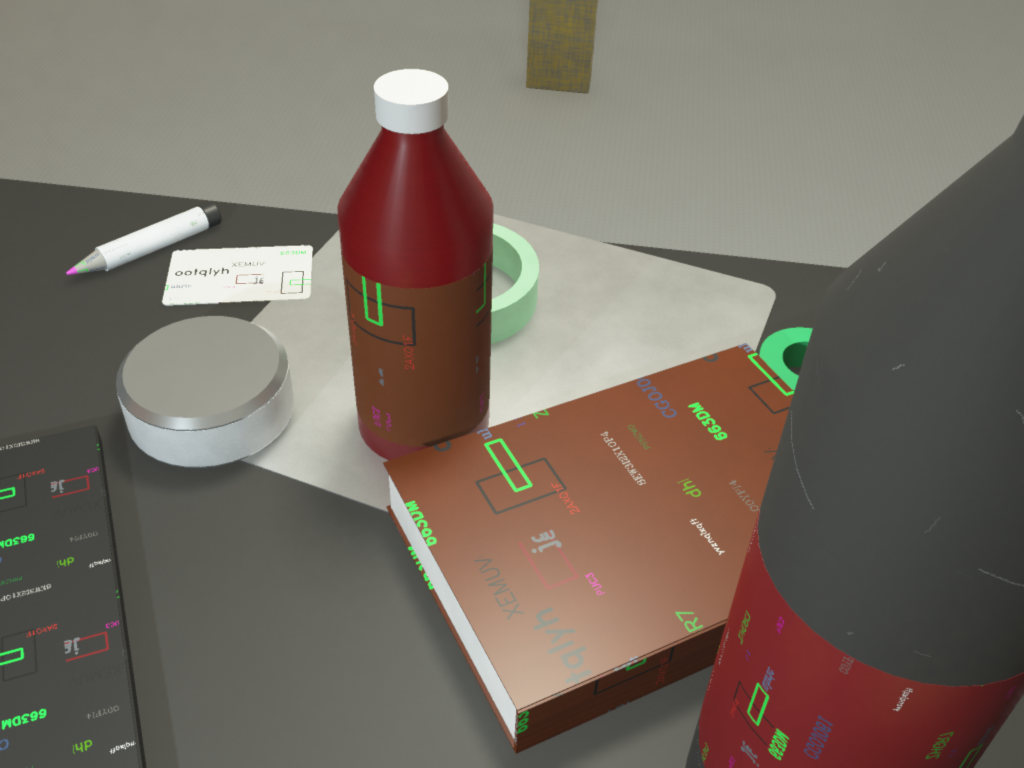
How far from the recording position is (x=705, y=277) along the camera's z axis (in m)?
0.656

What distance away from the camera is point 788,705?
310 mm

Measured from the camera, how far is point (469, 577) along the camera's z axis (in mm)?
444

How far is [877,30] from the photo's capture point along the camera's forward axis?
8.836 feet

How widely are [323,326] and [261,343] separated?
0.070 meters

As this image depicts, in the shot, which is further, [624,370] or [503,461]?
[624,370]

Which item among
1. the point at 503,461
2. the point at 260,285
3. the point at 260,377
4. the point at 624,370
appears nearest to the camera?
the point at 503,461

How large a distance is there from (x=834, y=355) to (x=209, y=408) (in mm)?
344

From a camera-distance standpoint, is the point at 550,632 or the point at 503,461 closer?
the point at 550,632

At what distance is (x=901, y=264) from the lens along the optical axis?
23.7 cm

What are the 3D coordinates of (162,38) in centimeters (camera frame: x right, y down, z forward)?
(-84.2, -83.3, 254.0)

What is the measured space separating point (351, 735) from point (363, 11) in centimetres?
252.8

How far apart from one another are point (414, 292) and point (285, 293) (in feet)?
0.651

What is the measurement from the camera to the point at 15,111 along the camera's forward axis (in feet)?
7.433

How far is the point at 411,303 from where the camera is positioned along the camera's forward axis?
0.461 meters

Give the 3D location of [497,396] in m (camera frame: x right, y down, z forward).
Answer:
(-0.008, 0.007, 0.572)

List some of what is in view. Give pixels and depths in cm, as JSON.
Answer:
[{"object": "can", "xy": [206, 391], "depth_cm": 51.8}, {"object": "card", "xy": [239, 275], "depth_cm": 64.3}]

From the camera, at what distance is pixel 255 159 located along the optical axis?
2.153 meters
